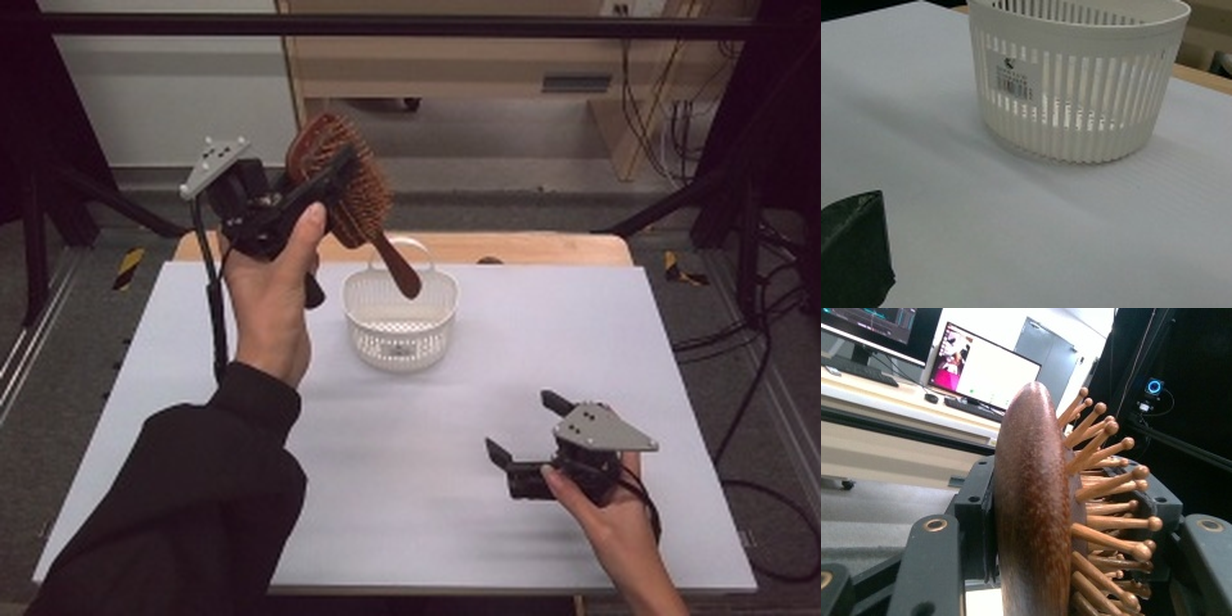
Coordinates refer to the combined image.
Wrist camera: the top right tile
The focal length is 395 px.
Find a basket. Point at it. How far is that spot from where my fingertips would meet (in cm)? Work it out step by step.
Where the fingertips would meet: pixel (1064, 203), depth ≈ 11.2 cm
Basket: pixel (1073, 73), depth ≈ 24.3 cm
Ahead = object depth - fingertip depth = 24.3 - 11.2 = 13.1 cm
Right of the fingertips ≈ 1.6 cm
Down from the fingertips ≈ -7.3 cm
Straight-line distance = √(ahead² + right² + down²) = √(13.1² + 1.6² + (-7.3)²) = 15.1 cm
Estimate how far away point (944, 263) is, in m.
0.213
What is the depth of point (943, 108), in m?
0.352
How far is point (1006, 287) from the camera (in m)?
0.202
